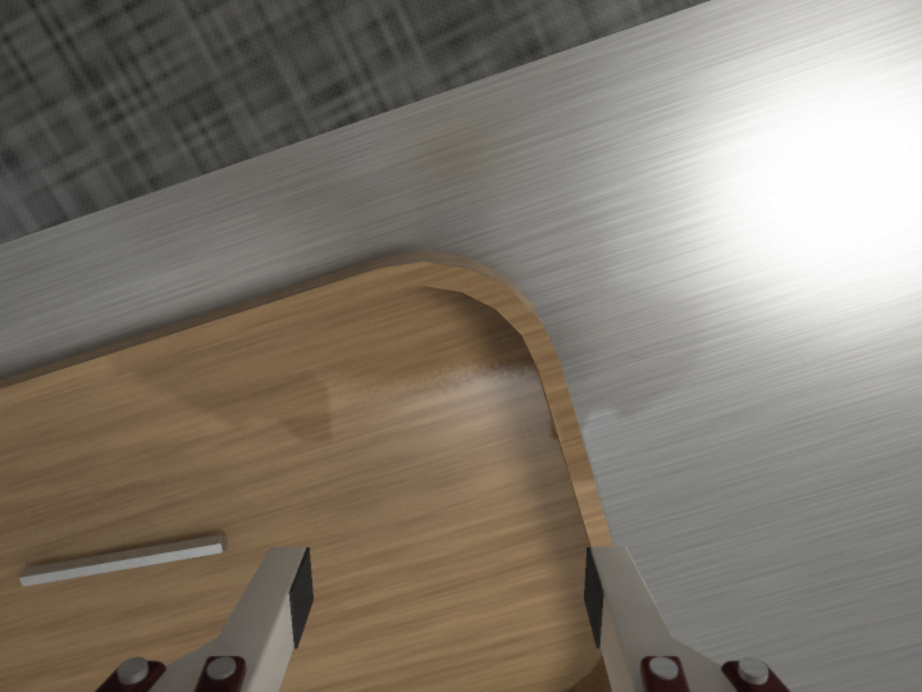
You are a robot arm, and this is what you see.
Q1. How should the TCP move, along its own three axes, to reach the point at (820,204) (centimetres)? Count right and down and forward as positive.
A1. [+10.7, -7.7, +6.7]

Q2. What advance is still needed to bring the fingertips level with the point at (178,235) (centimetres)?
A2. 6.4

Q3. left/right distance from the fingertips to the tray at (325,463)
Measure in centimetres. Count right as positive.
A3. -4.0

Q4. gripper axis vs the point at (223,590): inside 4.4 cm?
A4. No

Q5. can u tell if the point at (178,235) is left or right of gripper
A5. left

